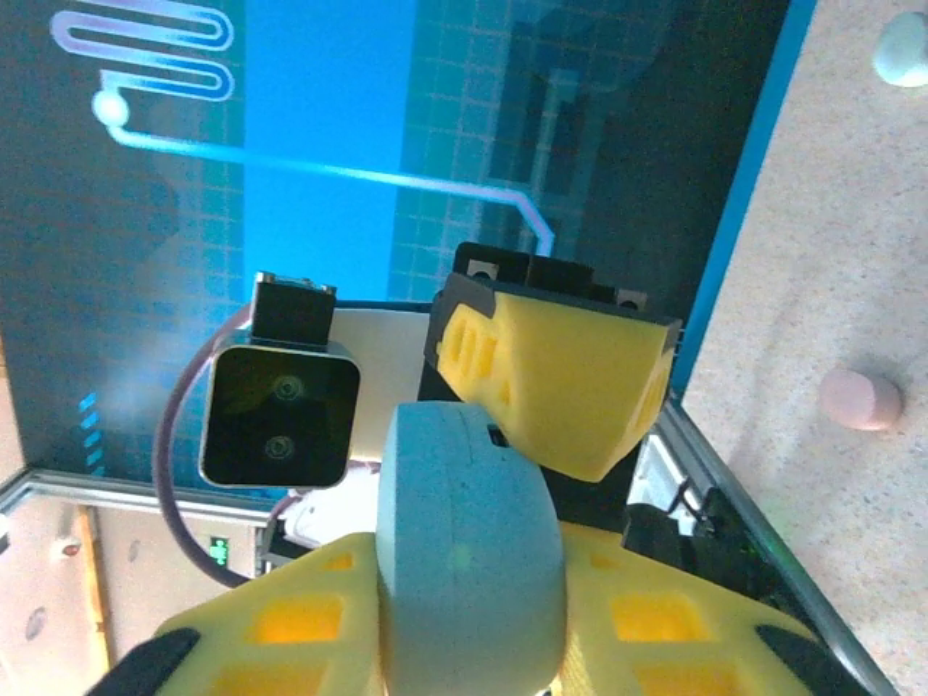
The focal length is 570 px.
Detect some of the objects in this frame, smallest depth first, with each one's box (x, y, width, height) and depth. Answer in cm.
light blue round object: [376, 402, 191, 294]; 7.8 cm
pink foam object: [819, 368, 83, 63]; 41.1 cm

